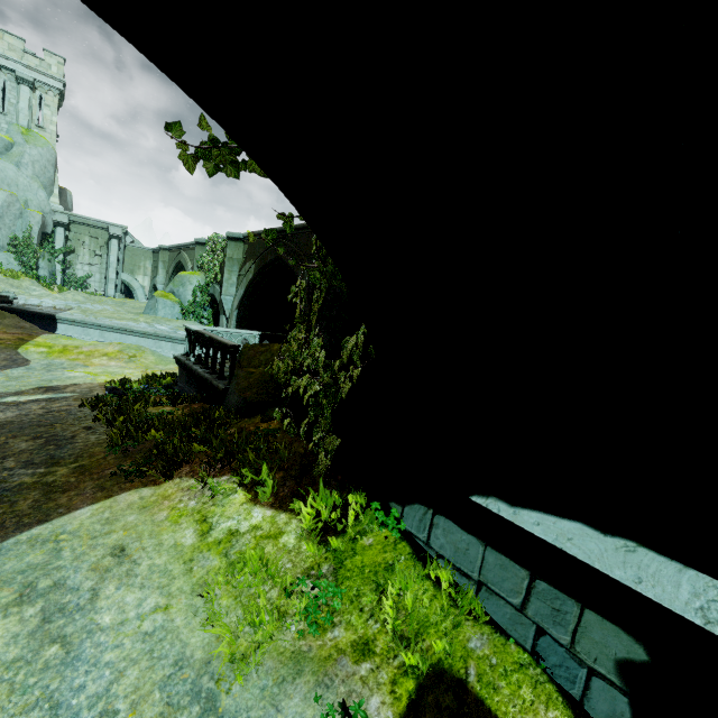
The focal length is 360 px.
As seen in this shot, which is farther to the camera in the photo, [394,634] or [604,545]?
[394,634]

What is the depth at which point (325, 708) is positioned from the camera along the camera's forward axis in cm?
292

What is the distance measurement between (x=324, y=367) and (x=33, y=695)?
4.07 m

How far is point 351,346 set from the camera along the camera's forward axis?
16.2ft

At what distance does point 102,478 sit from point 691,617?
6.66m

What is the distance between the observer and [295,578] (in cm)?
394

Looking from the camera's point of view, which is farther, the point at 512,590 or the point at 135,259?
the point at 135,259

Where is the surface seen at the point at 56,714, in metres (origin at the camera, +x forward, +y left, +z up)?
(2.75, 2.31, -2.72)

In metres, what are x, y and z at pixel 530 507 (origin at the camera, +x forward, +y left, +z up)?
(3.44, -1.64, -1.43)

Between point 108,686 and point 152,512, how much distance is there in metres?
1.93

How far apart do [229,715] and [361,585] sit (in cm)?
153

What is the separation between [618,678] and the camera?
112 inches

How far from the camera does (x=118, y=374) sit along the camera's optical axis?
38.4 ft

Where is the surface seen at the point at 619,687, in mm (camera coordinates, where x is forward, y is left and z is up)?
(2834, -2059, -2590)

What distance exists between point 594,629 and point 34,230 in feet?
117

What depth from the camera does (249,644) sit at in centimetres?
333

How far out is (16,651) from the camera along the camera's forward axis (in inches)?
120

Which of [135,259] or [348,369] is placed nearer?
[348,369]

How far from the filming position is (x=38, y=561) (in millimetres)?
3797

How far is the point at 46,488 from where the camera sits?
16.3ft

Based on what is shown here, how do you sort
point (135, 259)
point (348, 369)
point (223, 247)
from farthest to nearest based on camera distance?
point (135, 259)
point (223, 247)
point (348, 369)

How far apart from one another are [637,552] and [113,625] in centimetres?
464

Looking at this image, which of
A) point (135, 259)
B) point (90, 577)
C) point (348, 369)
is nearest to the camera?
point (90, 577)
